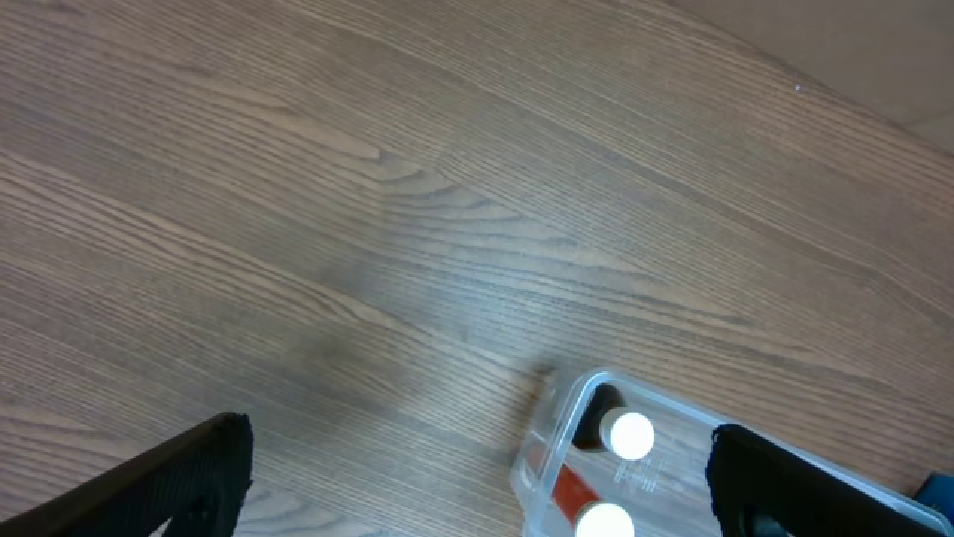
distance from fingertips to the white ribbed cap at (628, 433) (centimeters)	24.1
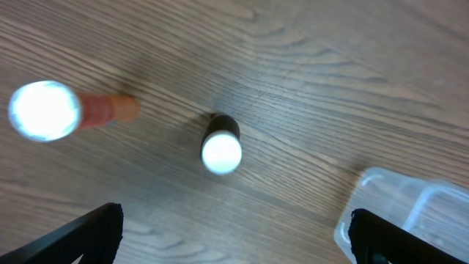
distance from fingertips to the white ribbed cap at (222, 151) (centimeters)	8.2
